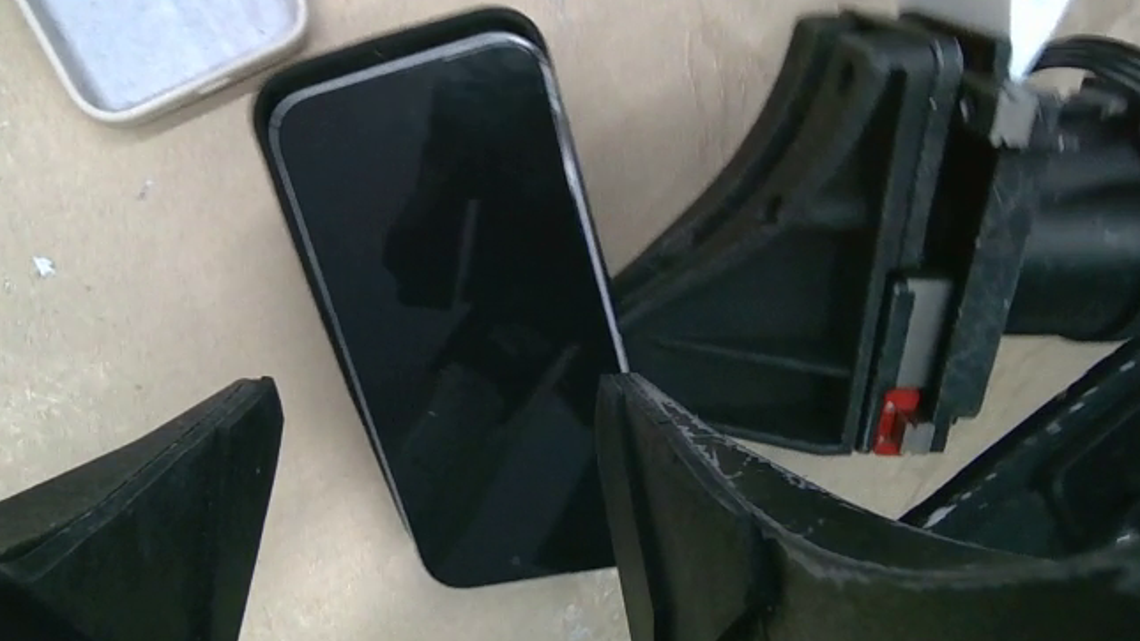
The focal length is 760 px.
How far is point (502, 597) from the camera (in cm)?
25.2
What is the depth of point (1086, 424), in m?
0.309
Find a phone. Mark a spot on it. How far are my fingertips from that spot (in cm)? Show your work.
Where the fingertips would meet: pixel (441, 391), depth ≈ 14.8 cm
Phone: pixel (410, 124), depth ≈ 17.8 cm
Forward = object depth − fingertip depth = 17.8 − 14.8 = 3.0 cm
Right of the fingertips ≈ -0.9 cm
Down from the fingertips ≈ -5.7 cm
Straight-line distance = √(forward² + right² + down²) = √(3.0² + (-0.9)² + (-5.7)²) = 6.5 cm
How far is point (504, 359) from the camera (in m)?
0.194
